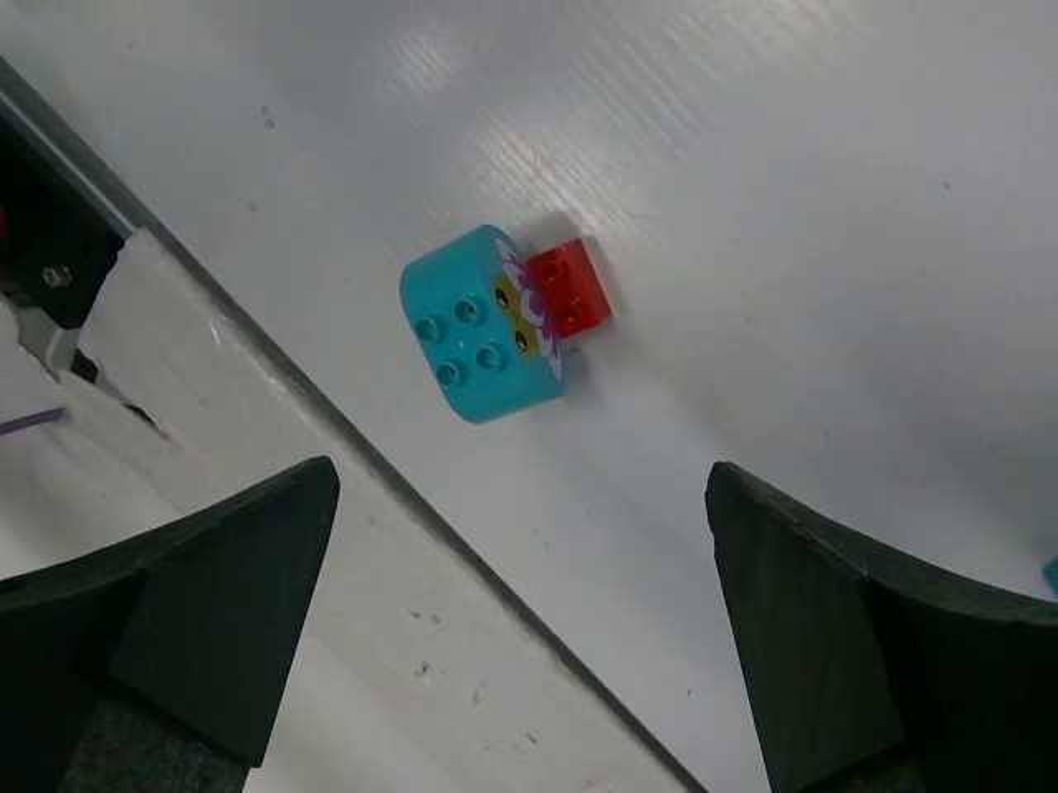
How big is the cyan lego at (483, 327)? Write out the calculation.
Physical span: about 6.0 cm
Opposite edges: (444, 245), (523, 409)
Span in the image = sqrt((523 - 444)^2 + (409 - 245)^2) = 182 px
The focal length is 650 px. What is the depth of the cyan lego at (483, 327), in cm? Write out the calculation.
Depth = focal length * physical span / span in the image = 650 * 6.0 / 182 = 21.4 cm
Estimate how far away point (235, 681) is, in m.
0.103
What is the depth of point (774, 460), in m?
0.244
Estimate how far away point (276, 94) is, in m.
0.269
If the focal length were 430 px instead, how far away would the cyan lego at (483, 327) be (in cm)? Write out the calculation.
Depth = focal length * physical span / span in the image = 430 * 6.0 / 182 = 14.2 cm
